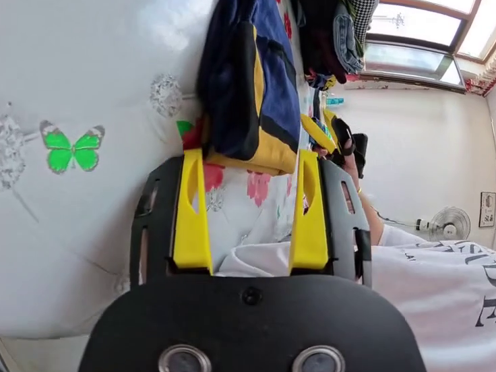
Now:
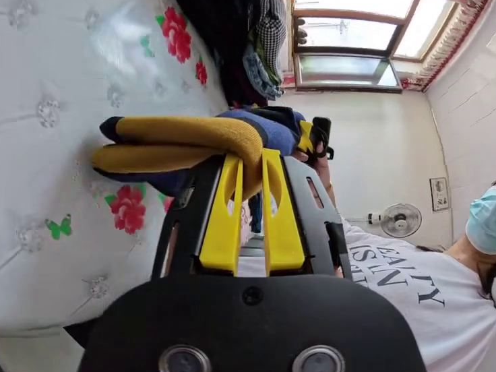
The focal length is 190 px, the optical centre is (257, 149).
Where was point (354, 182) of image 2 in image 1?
[409, 183]
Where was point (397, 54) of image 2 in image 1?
[460, 51]
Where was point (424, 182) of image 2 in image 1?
[475, 194]
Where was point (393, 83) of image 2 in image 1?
[457, 81]
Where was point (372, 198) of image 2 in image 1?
[424, 202]
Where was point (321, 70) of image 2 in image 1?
[385, 60]
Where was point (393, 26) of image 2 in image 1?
[457, 21]
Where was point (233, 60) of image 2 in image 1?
[319, 20]
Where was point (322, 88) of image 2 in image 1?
[386, 79]
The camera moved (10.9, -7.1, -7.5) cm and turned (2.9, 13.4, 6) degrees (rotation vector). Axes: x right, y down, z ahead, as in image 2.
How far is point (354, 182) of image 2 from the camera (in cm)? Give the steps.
Same point in image 1: (409, 183)
Lens distortion: too large to triangulate
Depth by eye ≈ 194.8 cm
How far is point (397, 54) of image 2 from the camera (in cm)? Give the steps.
Same point in image 1: (460, 51)
Lens distortion: too large to triangulate
Depth by eye ≈ 184.4 cm
